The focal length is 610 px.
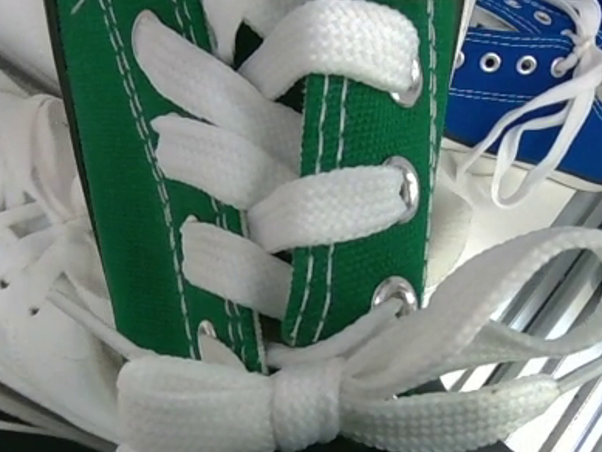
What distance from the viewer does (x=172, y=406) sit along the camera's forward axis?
0.079m

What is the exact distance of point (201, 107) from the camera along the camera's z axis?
0.318ft

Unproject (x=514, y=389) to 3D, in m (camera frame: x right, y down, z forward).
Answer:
(0.029, 0.022, 0.078)

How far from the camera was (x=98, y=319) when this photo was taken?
0.550 feet

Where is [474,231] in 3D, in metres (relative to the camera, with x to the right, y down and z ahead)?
(0.098, 0.003, 0.332)

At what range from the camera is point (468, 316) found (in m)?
0.079

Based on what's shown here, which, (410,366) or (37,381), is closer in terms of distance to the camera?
(410,366)

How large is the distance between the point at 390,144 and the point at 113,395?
132 millimetres

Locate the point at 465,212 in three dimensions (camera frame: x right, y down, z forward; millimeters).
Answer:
(57, -5, 205)

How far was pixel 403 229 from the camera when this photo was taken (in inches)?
3.57

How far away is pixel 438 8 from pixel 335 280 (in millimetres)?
43

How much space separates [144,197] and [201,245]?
0.014 meters

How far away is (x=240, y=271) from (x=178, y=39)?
3.7 cm

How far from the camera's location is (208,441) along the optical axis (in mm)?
79

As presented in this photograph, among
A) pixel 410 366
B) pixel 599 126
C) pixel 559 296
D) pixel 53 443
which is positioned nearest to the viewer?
pixel 410 366

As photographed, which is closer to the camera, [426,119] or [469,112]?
[426,119]

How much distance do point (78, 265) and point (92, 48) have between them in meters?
0.079

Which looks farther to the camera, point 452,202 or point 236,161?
point 452,202

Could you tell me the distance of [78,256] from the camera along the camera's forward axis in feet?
0.560

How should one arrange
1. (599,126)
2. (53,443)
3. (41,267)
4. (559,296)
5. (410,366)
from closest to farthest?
(410,366)
(41,267)
(53,443)
(599,126)
(559,296)

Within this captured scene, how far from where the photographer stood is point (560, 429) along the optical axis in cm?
33.3

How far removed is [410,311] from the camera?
8.9 cm
